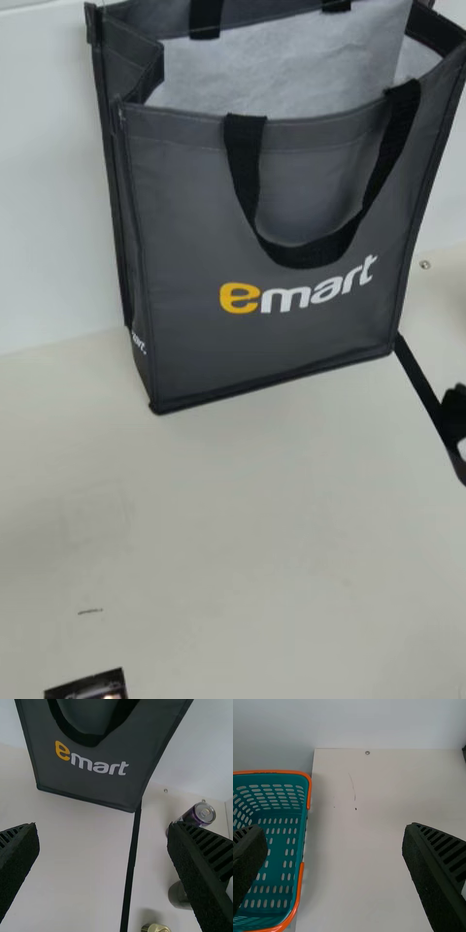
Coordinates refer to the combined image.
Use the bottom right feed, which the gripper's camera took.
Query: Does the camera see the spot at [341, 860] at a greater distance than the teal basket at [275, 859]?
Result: No
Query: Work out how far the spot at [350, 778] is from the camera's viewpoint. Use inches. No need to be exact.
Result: 22
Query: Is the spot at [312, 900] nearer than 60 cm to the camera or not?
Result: Yes
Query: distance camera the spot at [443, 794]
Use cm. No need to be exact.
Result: 53
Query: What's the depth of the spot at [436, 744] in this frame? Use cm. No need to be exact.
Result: 59
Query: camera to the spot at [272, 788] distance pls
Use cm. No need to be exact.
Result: 55
